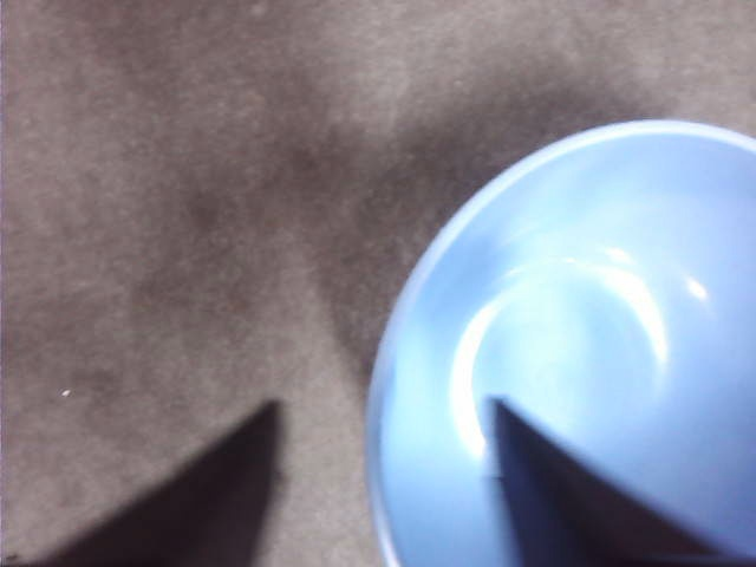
1. what's the side-to-side gap from the fingers to the blue bowl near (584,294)
Options: right: 5.8 cm | left: 5.8 cm
right: 5.8 cm
2. From what the wrist cam shows, up or down to be dead-on the blue bowl?
Options: down | up
up
3. After a 3 cm push forward along its pointing axis, is the end effector still shy of the blue bowl?
Options: No | Yes
Yes
